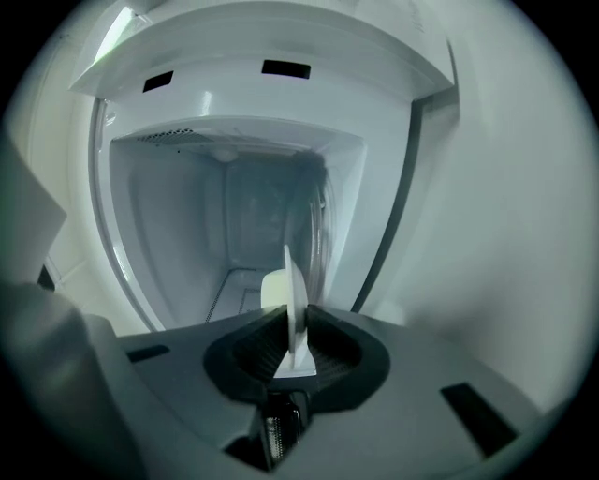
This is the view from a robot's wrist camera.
<question>From this vantage point, how far off is the spot at column 256, row 217?</question>
<answer>361 mm</answer>
<question>what is distance between the spot at column 256, row 217 and the spot at column 249, row 174</question>
<answer>108 mm</answer>
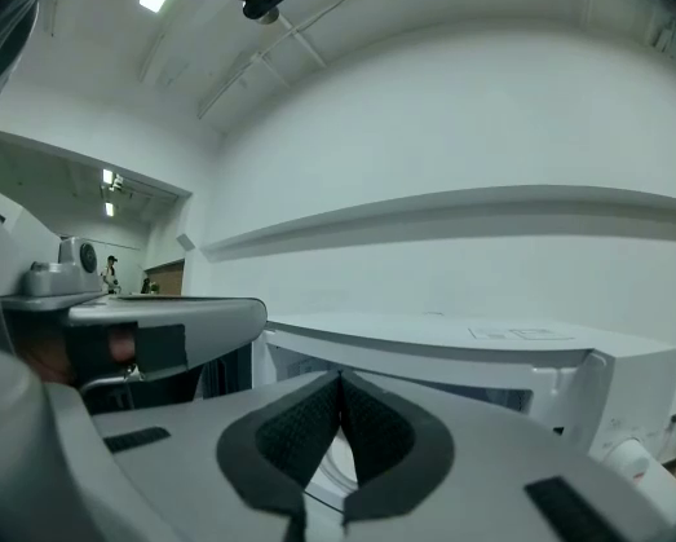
<question>From this vantage point, how far off is the spot at column 394, row 194?</question>
<answer>765 mm</answer>
<question>what is distance between the spot at column 384, row 117 and the spot at column 394, row 194</question>
<answer>486 mm</answer>
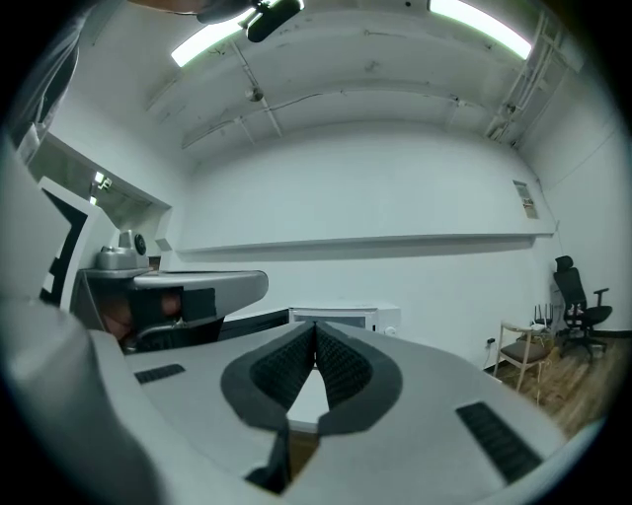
<question>From this vantage point, how far off is the spot at column 307, row 187?</question>
<answer>1331 mm</answer>
<question>what is distance between the spot at column 307, row 187 and the spot at column 402, row 212</question>
<answer>861 mm</answer>
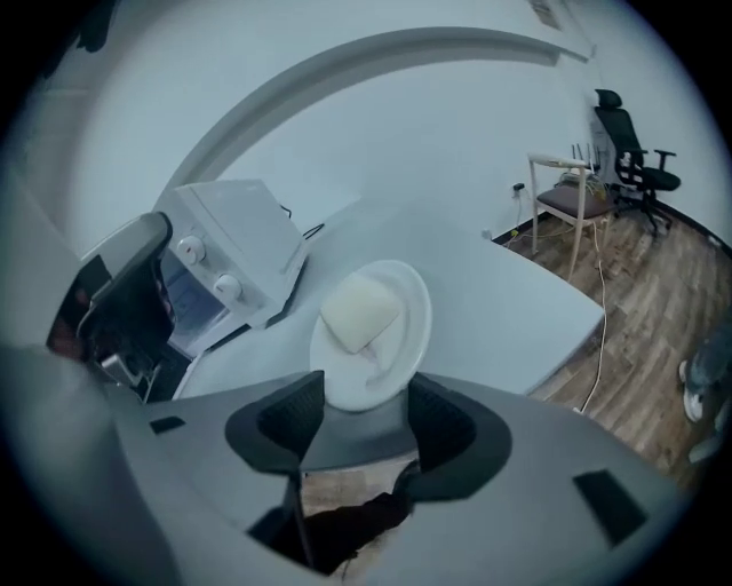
<question>From this vantage point, how far off is the spot at column 482, row 200?</question>
<answer>876 mm</answer>
<question>what is distance between the spot at column 404, row 140 and the spot at column 494, row 159</question>
<answer>583 mm</answer>
